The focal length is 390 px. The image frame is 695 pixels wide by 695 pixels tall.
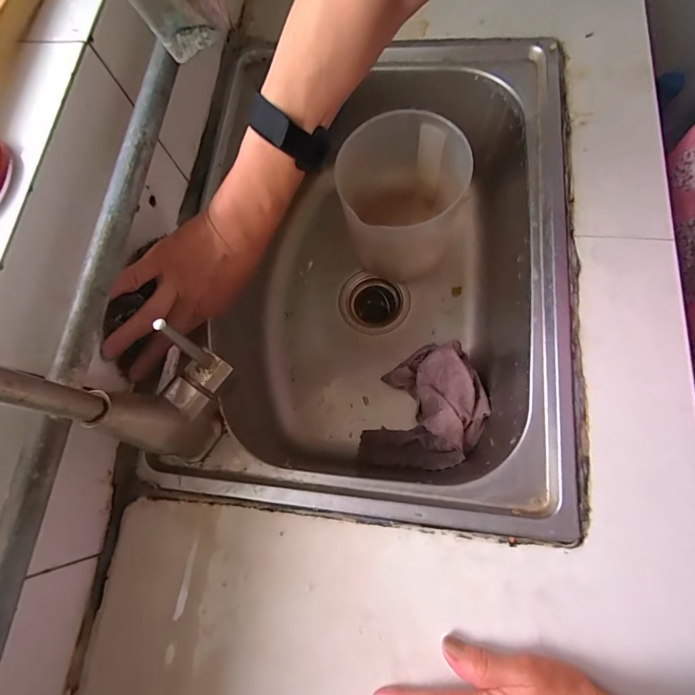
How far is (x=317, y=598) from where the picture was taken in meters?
0.333

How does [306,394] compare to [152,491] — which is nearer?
[152,491]

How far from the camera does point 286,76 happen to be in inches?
10.67

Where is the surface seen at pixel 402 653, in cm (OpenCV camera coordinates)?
(4.5, 24.8, 31.5)

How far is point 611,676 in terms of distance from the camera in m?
0.302

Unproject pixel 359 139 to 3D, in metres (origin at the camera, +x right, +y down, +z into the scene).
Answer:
(0.015, -0.265, 0.496)

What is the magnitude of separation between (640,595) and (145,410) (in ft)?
1.347

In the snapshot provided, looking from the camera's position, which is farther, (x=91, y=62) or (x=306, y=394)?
(x=306, y=394)

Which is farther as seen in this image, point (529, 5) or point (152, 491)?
point (529, 5)

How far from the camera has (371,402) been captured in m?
0.566

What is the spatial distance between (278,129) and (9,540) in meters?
0.312

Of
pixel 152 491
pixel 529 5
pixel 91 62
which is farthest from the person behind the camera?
pixel 529 5

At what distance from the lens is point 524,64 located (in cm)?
47.8

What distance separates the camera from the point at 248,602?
340 mm

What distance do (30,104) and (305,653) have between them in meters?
0.501

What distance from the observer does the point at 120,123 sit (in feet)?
1.095

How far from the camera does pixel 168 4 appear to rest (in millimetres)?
127

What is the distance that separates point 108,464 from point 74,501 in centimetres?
3.8

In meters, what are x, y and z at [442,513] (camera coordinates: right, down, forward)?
(0.082, 0.143, 0.336)

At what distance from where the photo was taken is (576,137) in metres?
0.437

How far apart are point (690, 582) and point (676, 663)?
0.197 feet

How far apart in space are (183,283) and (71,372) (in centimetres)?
11.8

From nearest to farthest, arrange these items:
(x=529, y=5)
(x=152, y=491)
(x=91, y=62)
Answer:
(x=91, y=62), (x=152, y=491), (x=529, y=5)
